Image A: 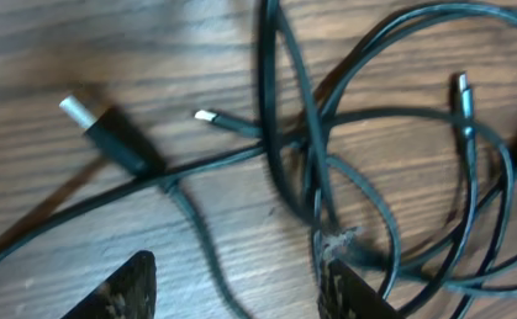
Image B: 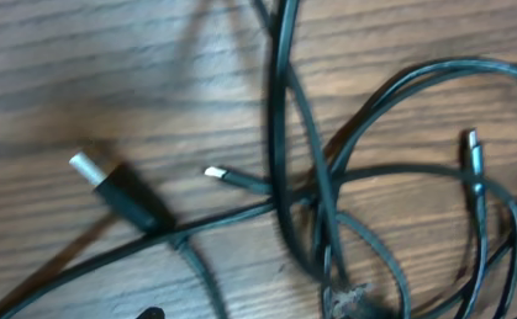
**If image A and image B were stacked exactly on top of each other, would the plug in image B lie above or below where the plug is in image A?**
Below.

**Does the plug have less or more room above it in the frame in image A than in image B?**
Less.

